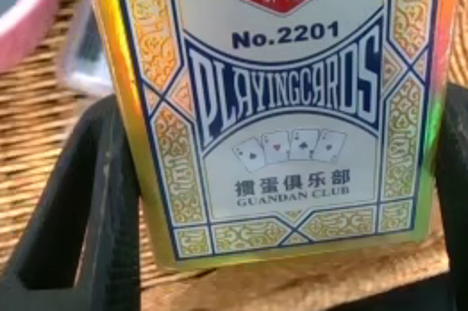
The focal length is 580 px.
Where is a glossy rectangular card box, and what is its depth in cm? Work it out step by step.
Position in the image: (272, 18)
Opposite edges: (104, 37), (449, 37)
Span in pixels = 449 - 104 = 345 px
Actual span ≈ 5.6 cm
Distance = focal length × actual span / span in pixels = 580 × 5.6 / 345 = 9.4 cm
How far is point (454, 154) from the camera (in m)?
0.102
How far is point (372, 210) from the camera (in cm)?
11.3
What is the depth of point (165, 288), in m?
0.212
